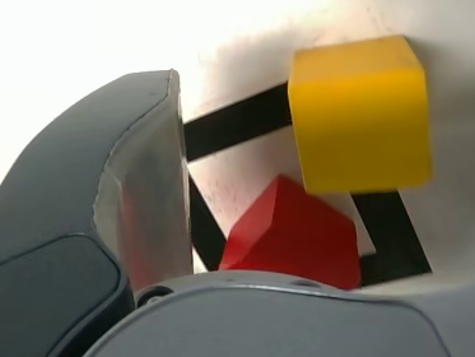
Width of the yellow cube please. Tell me briefly. Close to 4.0 centimetres.
Can you tell me whether the black strip seen at [264, 114] or the yellow cube is closer to the camera? Answer in a sentence. It's the yellow cube.
The black strip seen at [264, 114] is how far from the yellow cube seen at [358, 94]? Tell me briefly. roughly 5.6 centimetres
